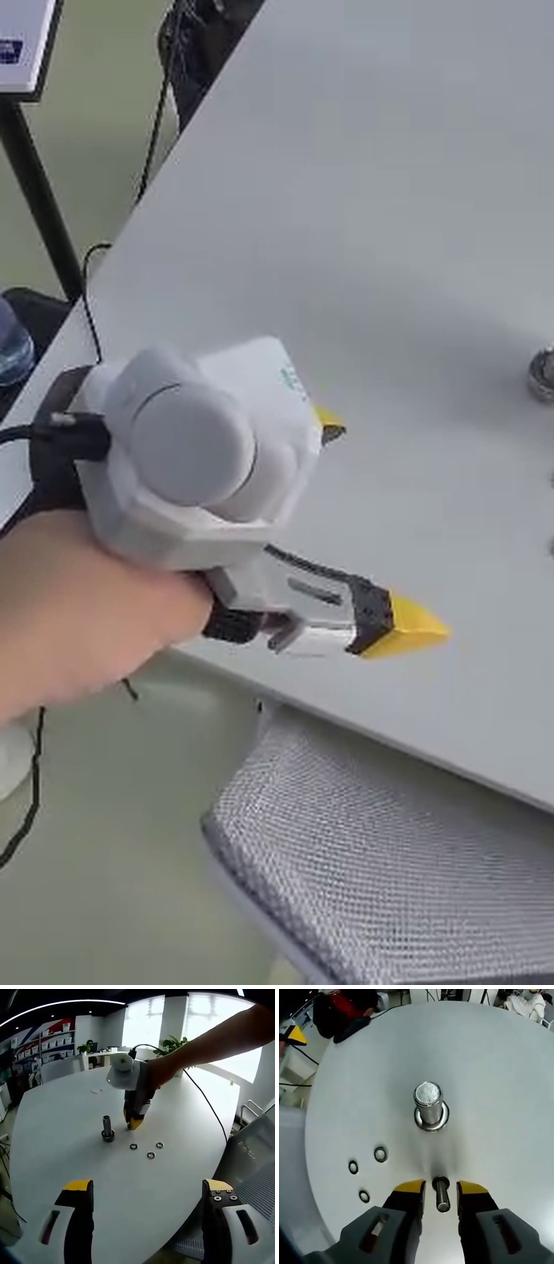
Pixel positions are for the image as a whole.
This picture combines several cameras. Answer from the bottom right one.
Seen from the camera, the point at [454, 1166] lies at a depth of 12.3 centimetres.
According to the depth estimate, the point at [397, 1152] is 13.6 centimetres from the camera.
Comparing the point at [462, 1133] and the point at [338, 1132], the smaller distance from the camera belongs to the point at [462, 1133].
